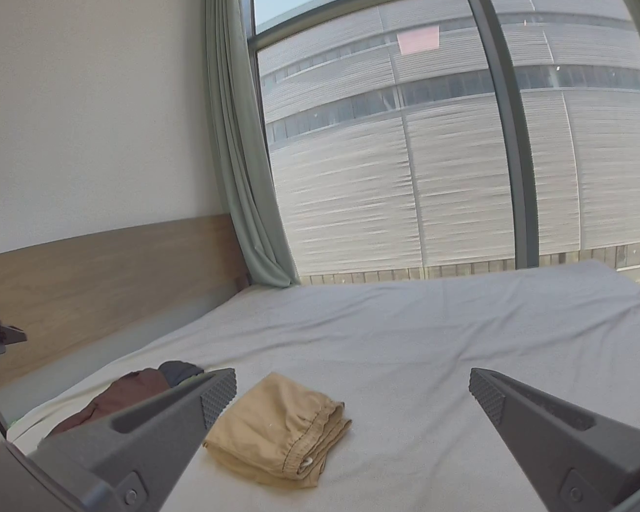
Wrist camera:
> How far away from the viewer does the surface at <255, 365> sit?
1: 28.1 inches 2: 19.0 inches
1
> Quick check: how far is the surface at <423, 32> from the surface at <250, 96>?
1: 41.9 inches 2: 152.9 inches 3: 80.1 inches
1
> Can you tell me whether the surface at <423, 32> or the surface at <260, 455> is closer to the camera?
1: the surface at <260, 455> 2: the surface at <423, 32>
1
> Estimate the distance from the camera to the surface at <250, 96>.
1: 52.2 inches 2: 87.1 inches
1
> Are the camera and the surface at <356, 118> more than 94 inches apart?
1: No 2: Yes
1
